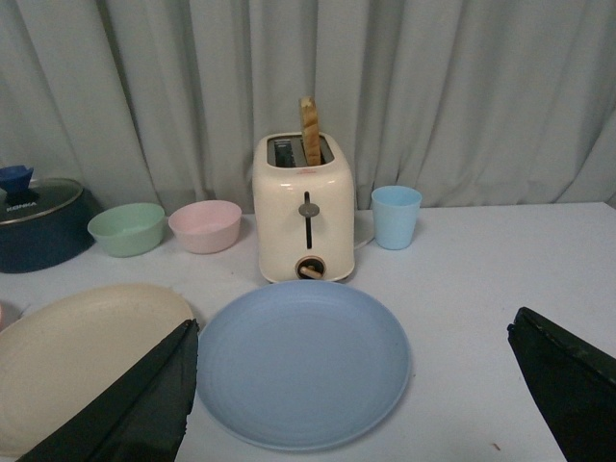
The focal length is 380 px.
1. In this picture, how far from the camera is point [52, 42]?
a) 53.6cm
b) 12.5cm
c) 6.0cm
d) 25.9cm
a)
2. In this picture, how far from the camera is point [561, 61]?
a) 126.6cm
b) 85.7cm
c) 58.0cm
c)
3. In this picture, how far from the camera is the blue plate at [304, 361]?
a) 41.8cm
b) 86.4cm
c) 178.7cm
a)
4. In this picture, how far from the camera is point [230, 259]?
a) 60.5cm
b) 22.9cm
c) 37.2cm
a)
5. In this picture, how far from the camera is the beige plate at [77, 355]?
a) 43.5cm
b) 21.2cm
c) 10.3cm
a)
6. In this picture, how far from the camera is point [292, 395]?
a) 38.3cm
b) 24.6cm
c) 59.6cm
a)
